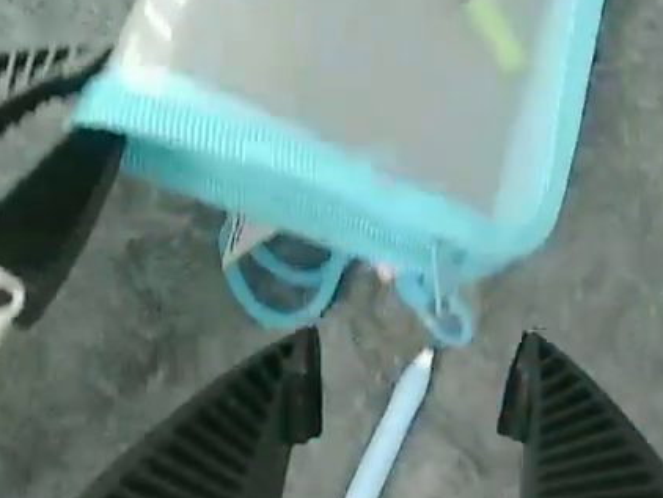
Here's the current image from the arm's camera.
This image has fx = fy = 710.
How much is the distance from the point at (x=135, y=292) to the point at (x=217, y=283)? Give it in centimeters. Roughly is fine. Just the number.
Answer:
3
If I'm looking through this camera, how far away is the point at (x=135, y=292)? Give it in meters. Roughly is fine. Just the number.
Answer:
0.27
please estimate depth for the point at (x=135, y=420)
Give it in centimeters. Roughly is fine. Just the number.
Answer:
27
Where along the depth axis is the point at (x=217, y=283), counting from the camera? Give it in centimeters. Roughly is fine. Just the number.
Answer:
26
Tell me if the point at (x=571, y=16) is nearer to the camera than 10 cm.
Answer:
no
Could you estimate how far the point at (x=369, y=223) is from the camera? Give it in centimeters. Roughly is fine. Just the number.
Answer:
21
